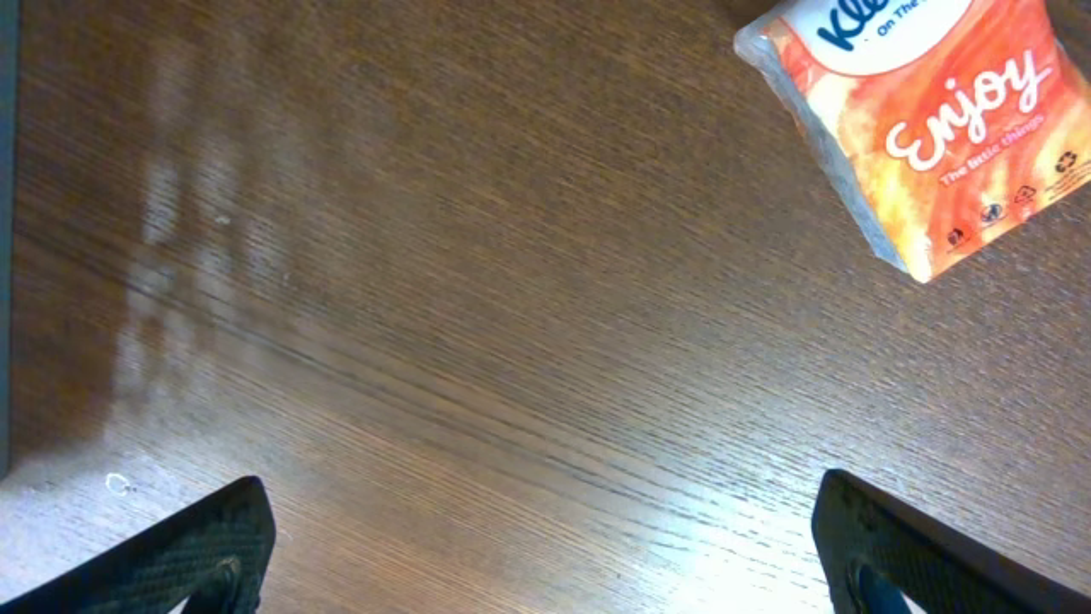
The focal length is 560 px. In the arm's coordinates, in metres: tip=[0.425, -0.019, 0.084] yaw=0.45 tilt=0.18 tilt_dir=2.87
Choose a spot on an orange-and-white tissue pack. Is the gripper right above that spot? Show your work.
Orange-and-white tissue pack: at (933, 91)
Going straight down, the gripper lands at: (583, 320)
Error right in the image ≈ 0.075 m
Error up in the image ≈ 0.069 m
Image right, in the arm's axes = (cos(yaw), sin(yaw)) = (cos(0.45), sin(0.45)) = (0.900, 0.435)
Image up, in the arm's axes = (-sin(yaw), cos(yaw)) = (-0.435, 0.900)
Move = error right × image right + error up × image up = 0.075 × (0.900, 0.435) + 0.069 × (-0.435, 0.900) = (0.037, 0.095) m
Goal = tip + move = (0.425, -0.019) + (0.037, 0.095) = (0.462, 0.076) m
Length of the move = √(0.037² + 0.095²) = 0.102 m
Lined up (within 0.02 m)? 0.102 ≥ 0.02, so no
